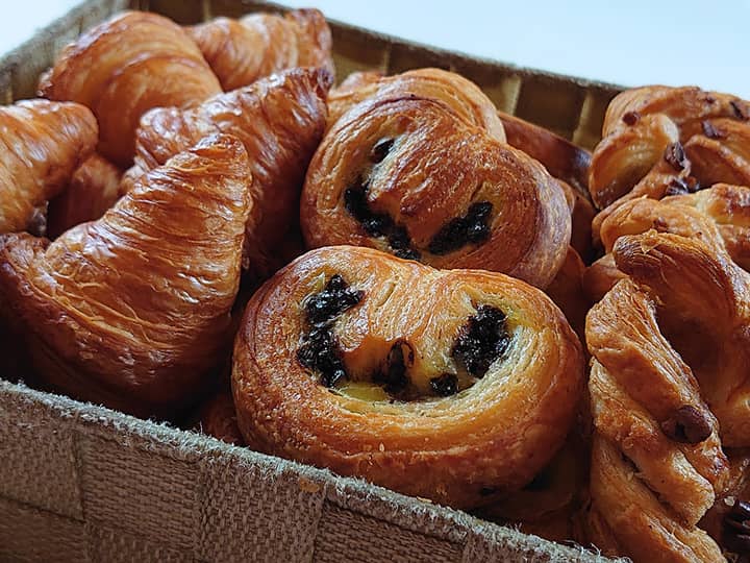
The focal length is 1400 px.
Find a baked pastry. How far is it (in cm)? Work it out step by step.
Location: (407, 374)
Edges: (235, 346), (576, 402)
Span in the image = sqrt((576 - 235)^2 + (402 - 346)^2) = 346 px
Actual span: about 7.2 cm
Distance = focal length * actual span / span in the image = 1400 * 7.2 / 346 = 29.1 cm
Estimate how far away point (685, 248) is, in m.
0.294
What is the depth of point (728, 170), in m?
0.350
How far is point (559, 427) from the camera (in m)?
0.285
